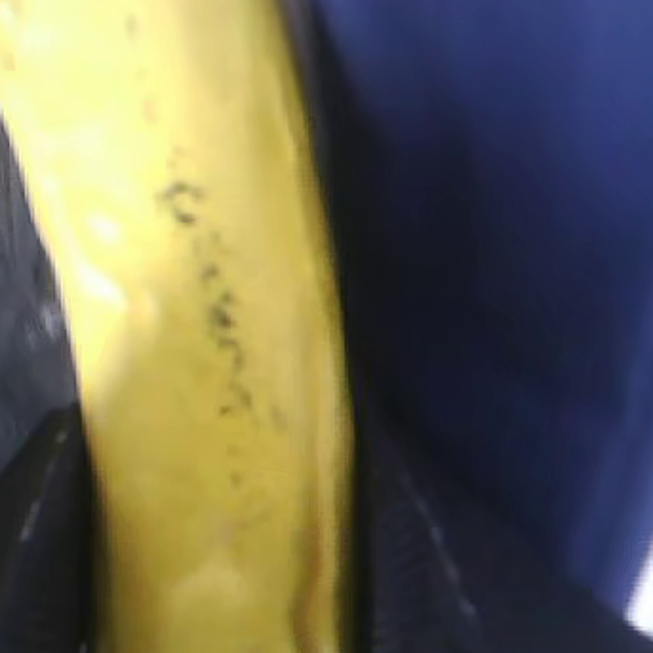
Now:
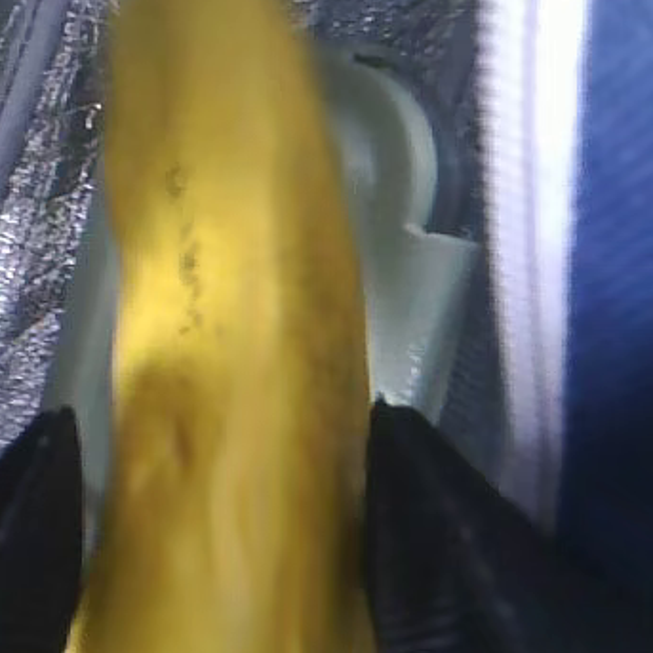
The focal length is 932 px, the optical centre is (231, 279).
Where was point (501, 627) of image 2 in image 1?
on the gripper
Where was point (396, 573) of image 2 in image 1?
on the gripper
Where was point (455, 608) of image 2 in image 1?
on the gripper
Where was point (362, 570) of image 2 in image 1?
on the gripper
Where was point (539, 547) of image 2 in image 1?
on the gripper
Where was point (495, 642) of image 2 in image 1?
on the gripper
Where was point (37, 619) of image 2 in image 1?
on the gripper
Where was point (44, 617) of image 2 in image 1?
on the gripper
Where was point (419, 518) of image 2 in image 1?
on the gripper
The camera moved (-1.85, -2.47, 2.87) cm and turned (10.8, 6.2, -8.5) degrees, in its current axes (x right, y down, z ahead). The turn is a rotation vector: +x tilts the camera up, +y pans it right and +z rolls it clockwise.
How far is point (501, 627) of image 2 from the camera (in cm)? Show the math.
Match in image 1: it moves with the camera, so can't triangulate
Estimated depth ~ 7.3 cm
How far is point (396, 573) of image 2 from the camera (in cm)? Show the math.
Match in image 1: it moves with the camera, so can't triangulate
Estimated depth ~ 10.3 cm
